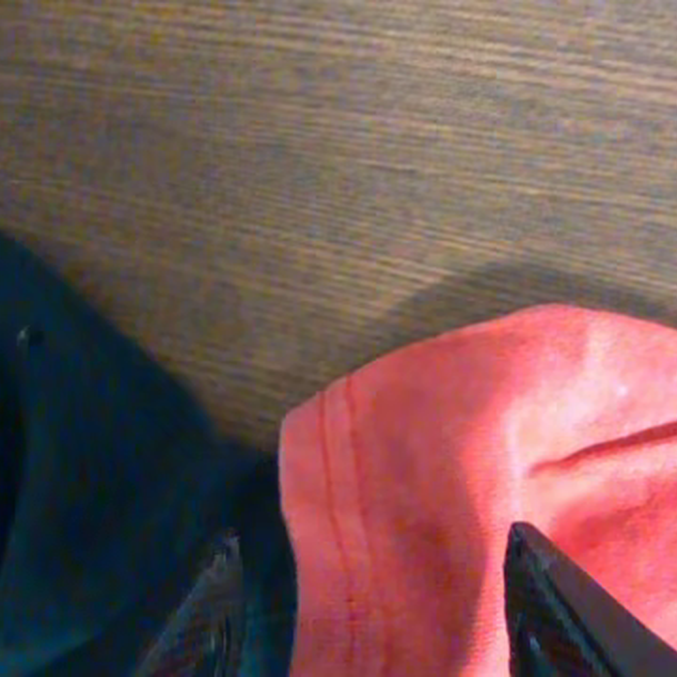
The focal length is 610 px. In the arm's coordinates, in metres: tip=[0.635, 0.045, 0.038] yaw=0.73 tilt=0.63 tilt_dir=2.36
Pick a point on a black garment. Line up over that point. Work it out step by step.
Black garment: at (10, 480)
Going straight down, the gripper lands at: (376, 535)
Gap right in the picture: about -0.066 m
Gap up in the picture: about 0.011 m
Picture right, in the arm's axes = (cos(yaw), sin(yaw)) = (cos(0.73), sin(0.73)) = (0.745, 0.667)
Picture up, in the arm's axes = (-sin(yaw), cos(yaw)) = (-0.667, 0.745)
Move = gap right * picture right + gap up * picture up = -0.066 * (0.745, 0.667) + 0.011 * (-0.667, 0.745) = (-0.057, -0.036) m
Goal = tip + move = (0.635, 0.045) + (-0.057, -0.036) = (0.578, 0.009) m
Distance to move = sqrt((-0.057)^2 + (-0.036)^2) = 0.067 m
Lined up before moving (within 0.02 m)? 0.067 >= 0.02, so no
